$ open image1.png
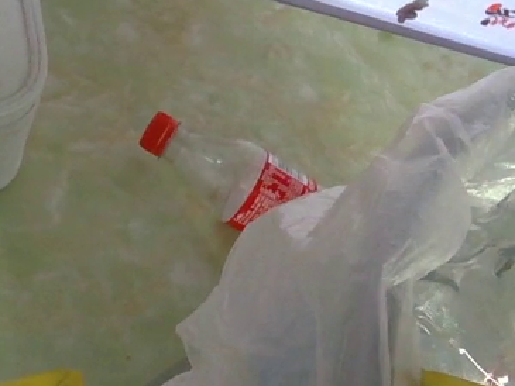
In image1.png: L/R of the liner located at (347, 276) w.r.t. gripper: right
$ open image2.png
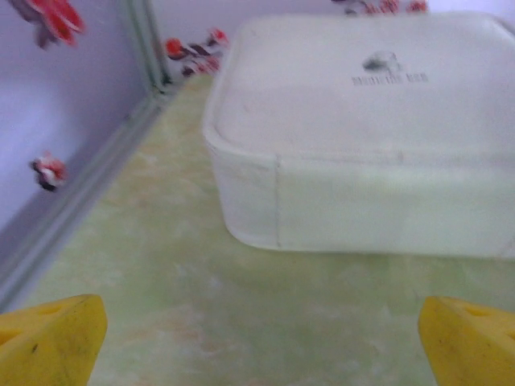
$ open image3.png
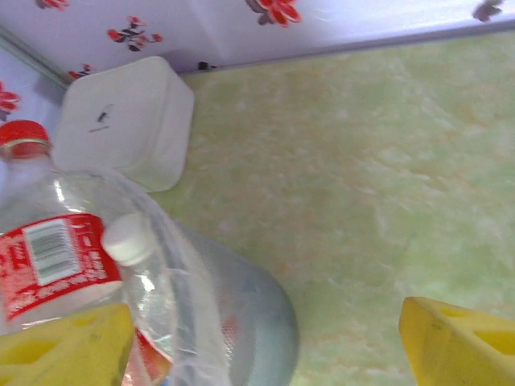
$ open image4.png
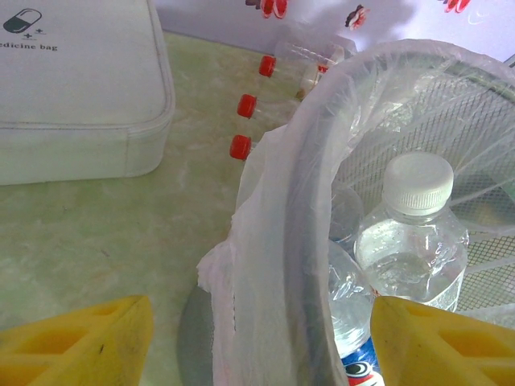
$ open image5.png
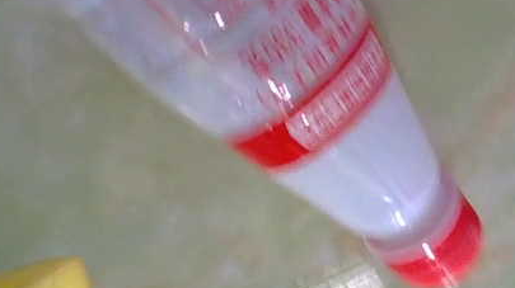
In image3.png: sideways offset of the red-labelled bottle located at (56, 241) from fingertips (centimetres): left by 11
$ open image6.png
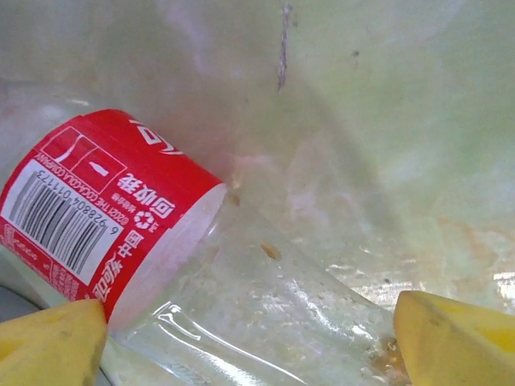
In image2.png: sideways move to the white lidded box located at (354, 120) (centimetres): right by 6
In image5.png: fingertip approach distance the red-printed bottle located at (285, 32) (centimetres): 2
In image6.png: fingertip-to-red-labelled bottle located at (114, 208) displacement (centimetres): left by 4, up by 2, forward by 2
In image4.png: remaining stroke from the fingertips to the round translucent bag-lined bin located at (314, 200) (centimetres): 1
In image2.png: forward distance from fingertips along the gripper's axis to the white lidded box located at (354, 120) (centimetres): 13
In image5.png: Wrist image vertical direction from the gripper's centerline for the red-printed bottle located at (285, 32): up
